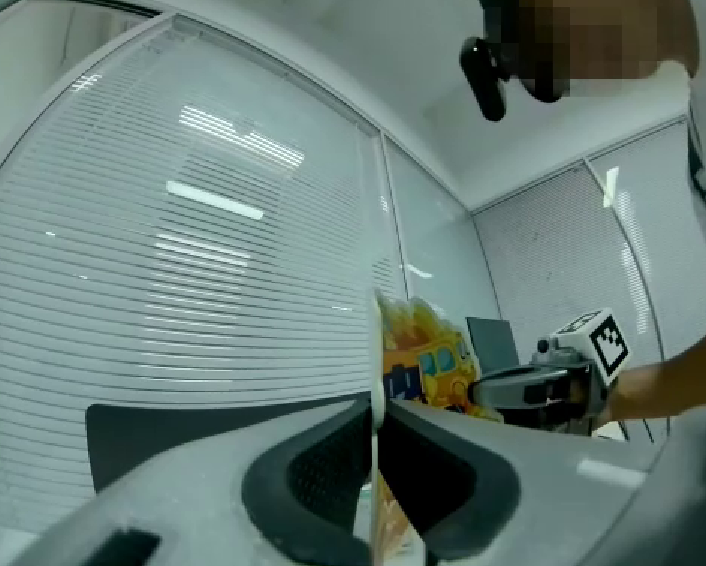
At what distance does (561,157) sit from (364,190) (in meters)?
1.925

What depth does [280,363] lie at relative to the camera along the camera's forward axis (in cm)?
48.8

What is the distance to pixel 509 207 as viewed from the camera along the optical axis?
5.625 feet

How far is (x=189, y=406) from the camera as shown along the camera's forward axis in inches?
13.41

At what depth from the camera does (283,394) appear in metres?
0.462

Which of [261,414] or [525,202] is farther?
[525,202]

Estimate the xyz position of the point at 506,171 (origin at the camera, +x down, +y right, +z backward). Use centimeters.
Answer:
(-108.3, 143.6, -175.2)

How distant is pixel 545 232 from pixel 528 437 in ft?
6.931

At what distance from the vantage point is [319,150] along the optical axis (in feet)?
2.729

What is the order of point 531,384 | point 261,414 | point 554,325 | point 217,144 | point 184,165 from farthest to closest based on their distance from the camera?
point 554,325 → point 217,144 → point 184,165 → point 261,414 → point 531,384

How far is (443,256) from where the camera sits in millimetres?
1231

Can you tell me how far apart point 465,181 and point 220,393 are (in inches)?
100.50

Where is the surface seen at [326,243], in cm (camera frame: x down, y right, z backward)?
(-12.4, -8.2, -69.9)

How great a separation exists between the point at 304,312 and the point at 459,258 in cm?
120.7

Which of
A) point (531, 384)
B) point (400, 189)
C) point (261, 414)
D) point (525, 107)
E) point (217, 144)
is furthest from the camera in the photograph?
point (525, 107)

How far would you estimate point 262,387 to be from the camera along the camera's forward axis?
443 mm

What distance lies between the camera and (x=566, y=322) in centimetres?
125.1

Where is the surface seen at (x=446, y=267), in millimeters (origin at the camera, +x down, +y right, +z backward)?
(-93, 531, -1218)

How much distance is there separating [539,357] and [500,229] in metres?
1.987

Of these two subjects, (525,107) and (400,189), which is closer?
(400,189)

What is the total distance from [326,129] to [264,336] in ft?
3.031

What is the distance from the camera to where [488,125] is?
1.912 m
